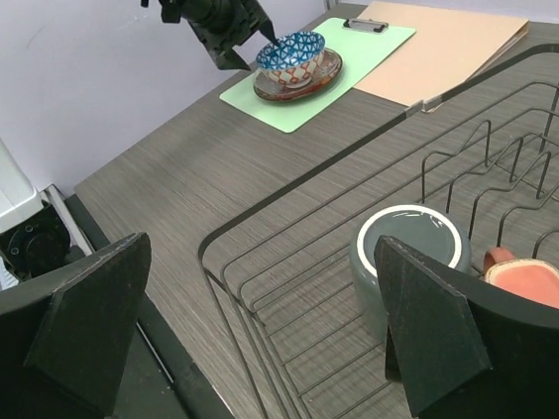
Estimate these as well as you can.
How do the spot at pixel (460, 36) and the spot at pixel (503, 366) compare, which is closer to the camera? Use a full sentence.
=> Depth-wise, of the spot at pixel (460, 36) and the spot at pixel (503, 366), the nearer is the spot at pixel (503, 366).
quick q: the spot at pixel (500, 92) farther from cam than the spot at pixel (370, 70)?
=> No.
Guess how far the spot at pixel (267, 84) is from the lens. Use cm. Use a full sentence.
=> The camera sees the spot at pixel (267, 84) at a depth of 66 cm.
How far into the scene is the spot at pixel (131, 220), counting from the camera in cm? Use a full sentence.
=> Looking through the camera, the spot at pixel (131, 220) is about 56 cm away.
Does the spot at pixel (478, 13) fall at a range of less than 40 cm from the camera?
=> No.
